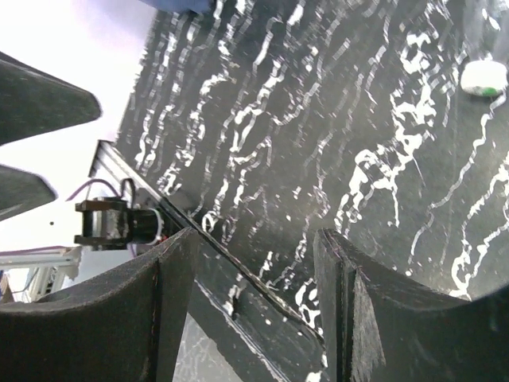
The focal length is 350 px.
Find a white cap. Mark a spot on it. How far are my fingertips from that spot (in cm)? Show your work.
Where the fingertips would meet: at (254, 234), depth: about 14.9 cm
White cap: at (484, 73), depth: about 28.2 cm
Forward = object depth - fingertip depth = 28.2 - 14.9 = 13.3 cm
Right of the fingertips: about 18.3 cm
Down from the fingertips: about -11.7 cm
Distance = sqrt(forward^2 + right^2 + down^2) = sqrt(13.3^2 + 18.3^2 + (-11.7)^2) = 25.5 cm
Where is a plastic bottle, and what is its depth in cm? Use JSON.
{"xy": [501, 21], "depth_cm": 27.7}
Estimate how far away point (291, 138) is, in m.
0.458
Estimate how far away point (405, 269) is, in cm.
35.0
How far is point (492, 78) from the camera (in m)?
0.280
